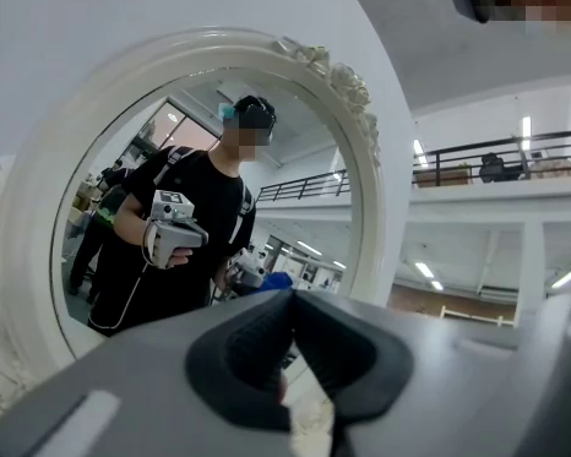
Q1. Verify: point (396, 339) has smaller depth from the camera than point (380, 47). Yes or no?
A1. yes

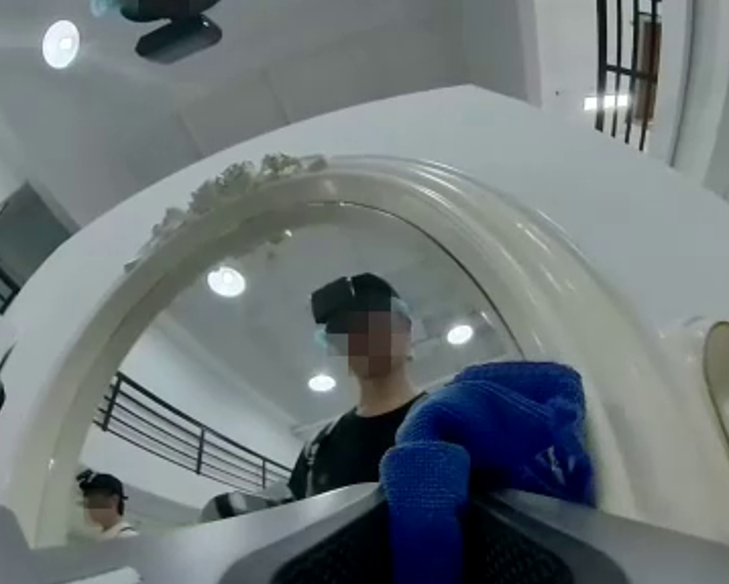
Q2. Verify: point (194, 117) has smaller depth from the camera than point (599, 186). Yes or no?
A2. no

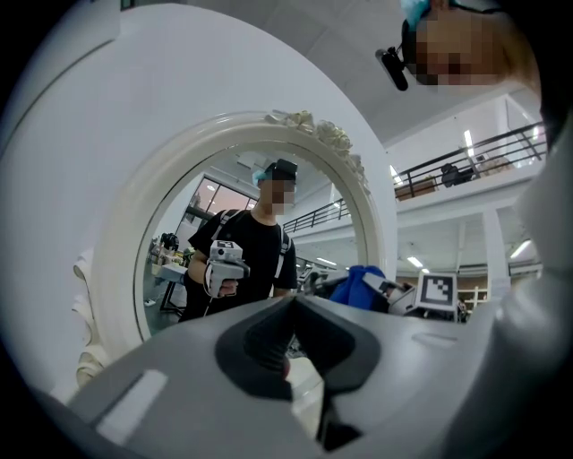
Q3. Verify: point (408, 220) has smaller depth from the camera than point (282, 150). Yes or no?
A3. no

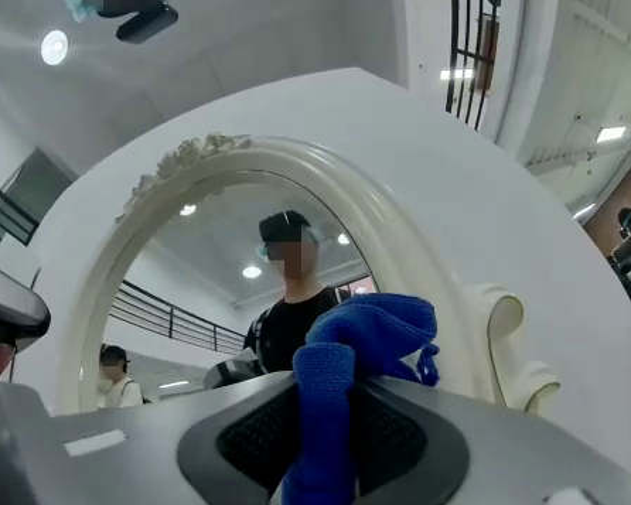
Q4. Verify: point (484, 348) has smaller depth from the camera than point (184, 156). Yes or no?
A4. yes

